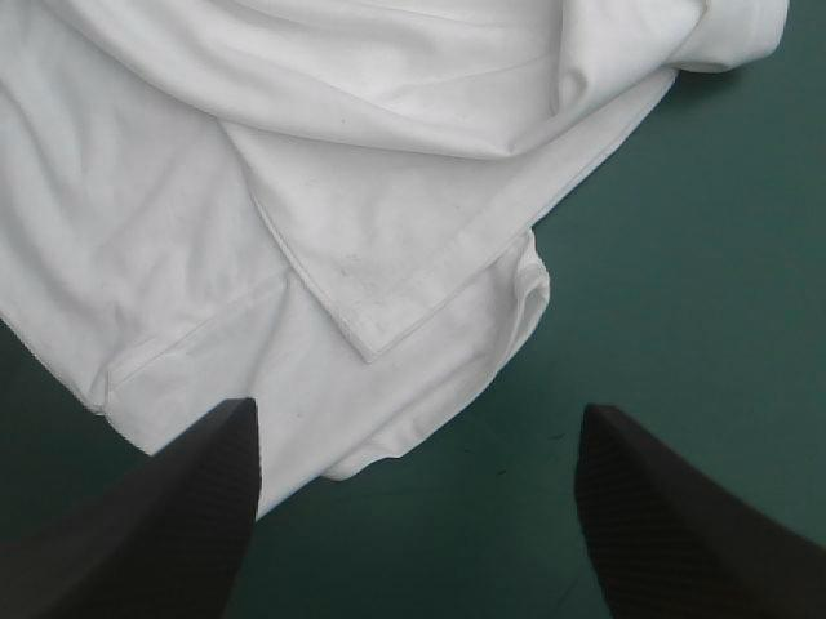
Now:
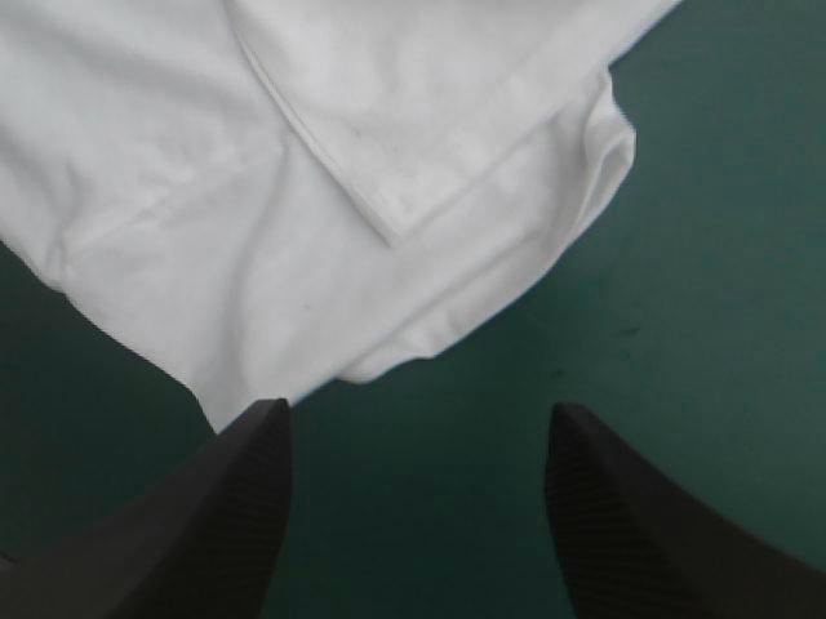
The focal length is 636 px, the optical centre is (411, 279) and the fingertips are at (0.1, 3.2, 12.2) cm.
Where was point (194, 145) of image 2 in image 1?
[216, 287]
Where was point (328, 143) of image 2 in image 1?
[320, 280]
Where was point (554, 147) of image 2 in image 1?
[494, 286]
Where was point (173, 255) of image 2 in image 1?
[196, 378]
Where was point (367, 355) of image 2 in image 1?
[347, 455]
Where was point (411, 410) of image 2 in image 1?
[382, 504]
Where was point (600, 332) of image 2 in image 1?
[534, 436]
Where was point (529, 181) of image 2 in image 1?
[475, 312]
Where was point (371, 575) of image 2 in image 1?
out of view
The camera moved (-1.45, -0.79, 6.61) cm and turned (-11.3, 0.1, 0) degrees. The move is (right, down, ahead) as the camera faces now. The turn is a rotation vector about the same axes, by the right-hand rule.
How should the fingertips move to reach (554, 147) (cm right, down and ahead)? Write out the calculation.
Same point in image 1: (494, 286)
Lens distortion: small
Without the rotation = (494, 286) rotated by (11.3, -0.1, 0) degrees = (494, 159)
Disparity in x = 494 - 554 = -60 px
Pixels from centre = 494 - 411 = 83 px
Depth = (focal length × move right - pixels from centre × move ahead) / disparity = (636 × (-1.45) - 83 × 6.61) / (-60) = (-922.2 - 548.63) / (-60) = -1470.83 / (-60) = 24.5 cm
Right of the camera = (x - centre x) × depth / focal length = (554 - 411) × 24.5 / 636 = 5.5 cm
Down from the camera = (y - centre y) × depth / focal length = (147 - 279) × 24.5 / 636 = -5.1 cm
Offset = (right, down, depth) - fingertips = (5.5, -5.1, 24.5) - (0.1, 3.2, 12.2) = (5.4, -8.3, 12.3) cm
Between the fingers? no
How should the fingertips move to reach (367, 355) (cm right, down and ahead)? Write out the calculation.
Same point in image 1: (347, 455)
Lens distortion: small
Without the rotation = (347, 455) rotated by (11.3, -0.1, 0) degrees = (348, 325)
Disparity in y = 325 - 355 = -30 px
Pixels from centre = 325 - 279 = 46 px
Depth = (focal length × move down - pixels from centre × move ahead) / disparity = (636 × (-0.79) - 46 × 6.61) / (-30) = (-502.44 - 304.06) / (-30) = -806.5 / (-30) = 26.9 cm
Right of the camera = (x - centre x) × depth / focal length = (367 - 411) × 26.9 / 636 = -1.9 cm
Down from the camera = (y - centre y) × depth / focal length = (355 - 279) × 26.9 / 636 = 3.2 cm
Offset = (right, down, depth) - fingertips = (-1.9, 3.2, 26.9) - (0.1, 3.2, 12.2) = (-2.0, 0.0, 14.7) cm
Between the fingers? no
